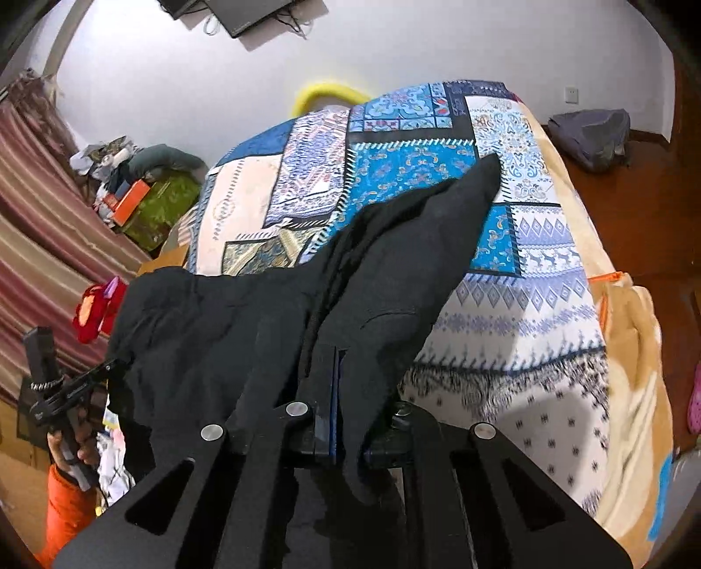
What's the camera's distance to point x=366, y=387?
9.2cm
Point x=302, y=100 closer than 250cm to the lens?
Yes
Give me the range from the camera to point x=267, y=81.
95.4cm
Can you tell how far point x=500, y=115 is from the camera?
35.1cm
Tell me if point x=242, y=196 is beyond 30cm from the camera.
Yes
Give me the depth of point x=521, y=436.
15.0cm
